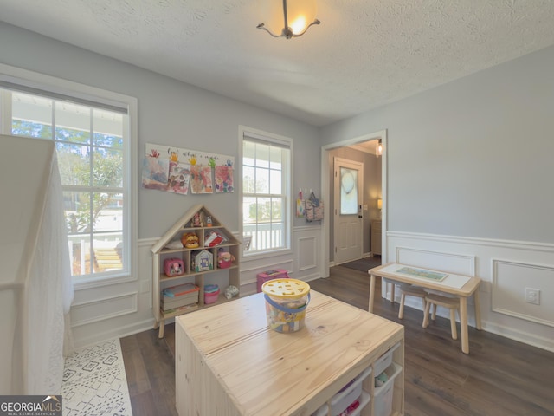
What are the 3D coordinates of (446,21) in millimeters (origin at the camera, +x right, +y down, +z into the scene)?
(1198, -1320, 1574)

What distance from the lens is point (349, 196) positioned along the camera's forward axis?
477cm

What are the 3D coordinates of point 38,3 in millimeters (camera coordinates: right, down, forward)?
(-1548, -1324, 1444)

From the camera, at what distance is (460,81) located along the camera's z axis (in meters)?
2.27

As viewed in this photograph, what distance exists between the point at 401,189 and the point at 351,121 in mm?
1252

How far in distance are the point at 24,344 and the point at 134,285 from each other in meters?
1.98

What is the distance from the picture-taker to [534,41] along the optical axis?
1.76m

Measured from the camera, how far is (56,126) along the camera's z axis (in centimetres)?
181

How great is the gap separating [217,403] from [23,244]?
0.76 meters

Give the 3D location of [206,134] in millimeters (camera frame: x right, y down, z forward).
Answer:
(-800, -830, 2523)

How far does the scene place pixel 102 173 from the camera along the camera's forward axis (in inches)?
78.5

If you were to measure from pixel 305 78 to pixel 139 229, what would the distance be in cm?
222

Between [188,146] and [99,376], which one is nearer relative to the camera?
[99,376]

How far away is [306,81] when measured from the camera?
93.0 inches

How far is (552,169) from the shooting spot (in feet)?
6.00

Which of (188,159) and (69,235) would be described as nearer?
(69,235)

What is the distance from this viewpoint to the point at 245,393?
0.72 meters

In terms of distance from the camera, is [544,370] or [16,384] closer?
[16,384]

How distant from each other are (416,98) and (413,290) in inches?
84.9

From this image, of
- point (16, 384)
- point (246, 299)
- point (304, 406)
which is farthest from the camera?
point (246, 299)

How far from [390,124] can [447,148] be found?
723 mm

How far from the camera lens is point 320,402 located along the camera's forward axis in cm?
74

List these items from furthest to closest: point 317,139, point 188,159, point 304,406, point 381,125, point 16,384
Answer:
point 317,139 → point 381,125 → point 188,159 → point 304,406 → point 16,384
